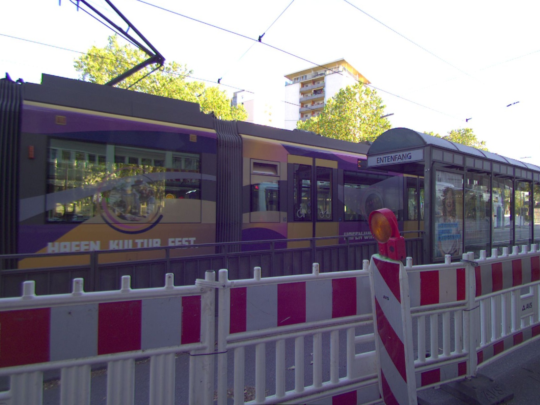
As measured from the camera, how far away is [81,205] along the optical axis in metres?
5.29

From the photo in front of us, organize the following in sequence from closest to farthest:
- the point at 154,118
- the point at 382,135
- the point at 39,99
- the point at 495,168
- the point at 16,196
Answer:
the point at 16,196
the point at 39,99
the point at 154,118
the point at 382,135
the point at 495,168

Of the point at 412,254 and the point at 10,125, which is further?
the point at 412,254

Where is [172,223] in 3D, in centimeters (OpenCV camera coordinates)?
(-171, 36, 598)

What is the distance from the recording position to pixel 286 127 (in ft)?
26.4

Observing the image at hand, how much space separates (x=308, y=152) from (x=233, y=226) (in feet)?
8.25

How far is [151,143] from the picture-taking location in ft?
19.0

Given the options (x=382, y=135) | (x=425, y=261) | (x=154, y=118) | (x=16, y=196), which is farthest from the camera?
(x=382, y=135)

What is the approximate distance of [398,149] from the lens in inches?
278

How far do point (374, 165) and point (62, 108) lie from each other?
6.39 metres

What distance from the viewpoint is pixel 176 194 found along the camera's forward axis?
19.7 ft

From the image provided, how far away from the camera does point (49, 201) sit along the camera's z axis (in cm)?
517

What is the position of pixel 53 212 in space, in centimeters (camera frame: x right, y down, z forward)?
(-314, 14, 502)

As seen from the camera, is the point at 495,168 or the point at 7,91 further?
the point at 495,168

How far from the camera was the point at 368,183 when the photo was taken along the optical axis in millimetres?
8790

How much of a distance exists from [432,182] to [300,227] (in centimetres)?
291

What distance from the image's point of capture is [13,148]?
6901mm

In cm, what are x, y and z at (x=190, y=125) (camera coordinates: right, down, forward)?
(-151, -141, 644)

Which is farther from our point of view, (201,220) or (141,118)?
(201,220)

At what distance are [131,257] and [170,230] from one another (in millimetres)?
753

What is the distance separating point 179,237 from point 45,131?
251 centimetres

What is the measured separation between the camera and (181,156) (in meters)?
6.10

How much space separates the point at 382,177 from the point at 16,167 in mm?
8531
